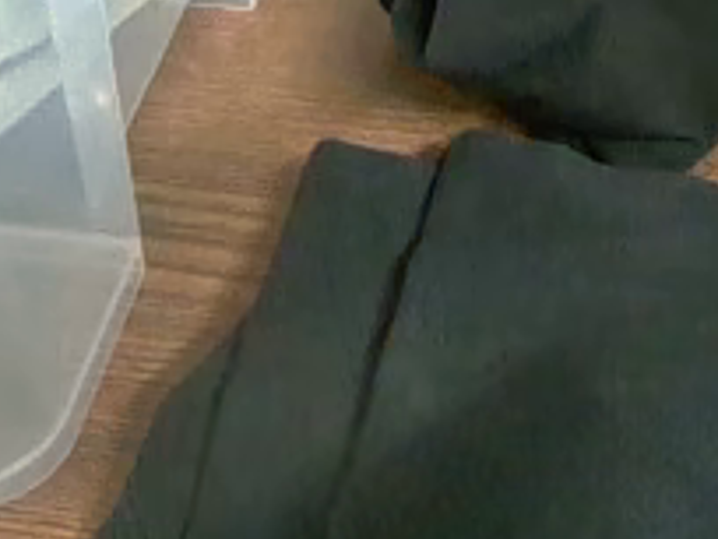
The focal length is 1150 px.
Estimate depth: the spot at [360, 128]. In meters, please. Along the camera's viewing axis, the spot at [360, 128] is 0.322 m out.
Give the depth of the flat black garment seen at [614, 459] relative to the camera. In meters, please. From the viewpoint of this photo, the flat black garment seen at [614, 459] is 0.230 m away.
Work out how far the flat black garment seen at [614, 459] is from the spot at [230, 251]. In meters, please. Straight-line distance, the flat black garment seen at [614, 459] to the spot at [230, 251]: 0.115 m.
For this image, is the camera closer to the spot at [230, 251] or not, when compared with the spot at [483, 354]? Nope.
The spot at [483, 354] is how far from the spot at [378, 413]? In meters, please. As the crow flies, the spot at [378, 413] to the spot at [483, 354] is 0.025 m.
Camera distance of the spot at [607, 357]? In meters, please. The photo places the spot at [607, 357] at a depth of 0.240 m.
